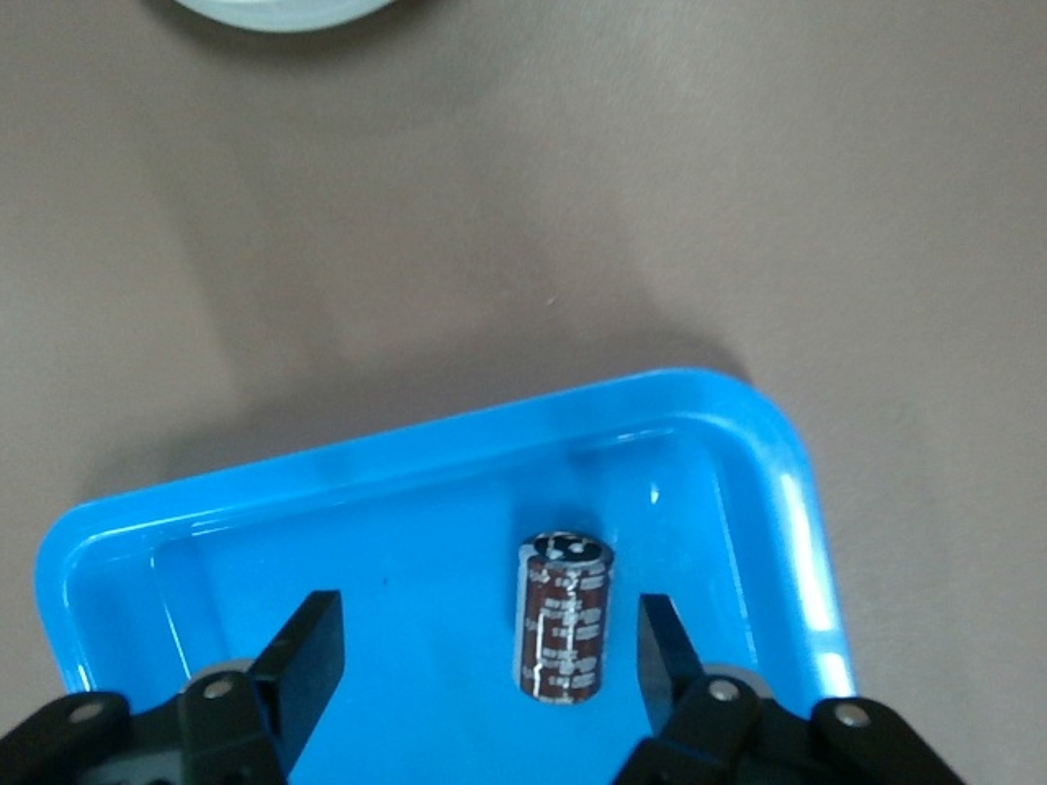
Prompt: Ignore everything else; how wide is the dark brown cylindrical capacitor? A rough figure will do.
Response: 1in.

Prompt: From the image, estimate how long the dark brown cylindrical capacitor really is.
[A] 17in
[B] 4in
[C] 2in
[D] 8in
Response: [C]

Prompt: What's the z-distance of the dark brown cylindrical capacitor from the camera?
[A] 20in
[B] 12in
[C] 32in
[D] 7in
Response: [D]

